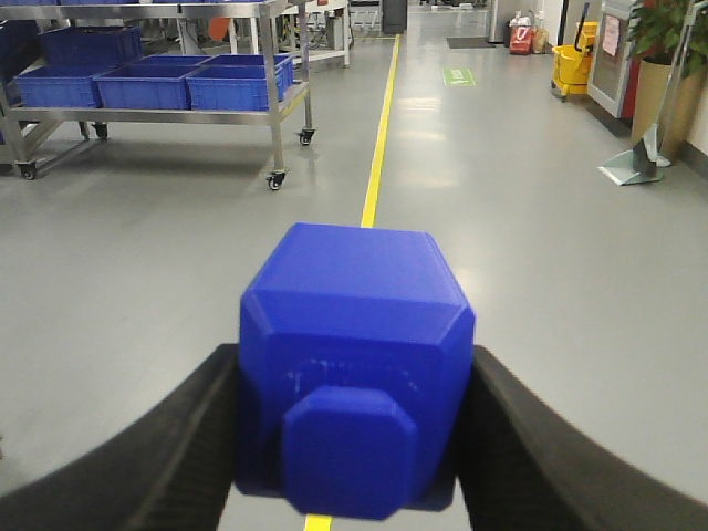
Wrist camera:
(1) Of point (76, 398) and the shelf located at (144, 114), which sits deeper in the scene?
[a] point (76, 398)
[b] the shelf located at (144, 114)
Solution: [b]
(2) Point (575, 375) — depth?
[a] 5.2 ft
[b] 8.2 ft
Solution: [a]
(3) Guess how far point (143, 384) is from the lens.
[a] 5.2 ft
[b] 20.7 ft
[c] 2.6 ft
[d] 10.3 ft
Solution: [a]
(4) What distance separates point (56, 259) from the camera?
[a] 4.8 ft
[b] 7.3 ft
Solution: [b]
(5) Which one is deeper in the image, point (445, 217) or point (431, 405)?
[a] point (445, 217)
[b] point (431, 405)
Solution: [a]
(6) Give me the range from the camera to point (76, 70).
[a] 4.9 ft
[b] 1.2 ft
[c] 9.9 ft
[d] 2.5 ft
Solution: [c]
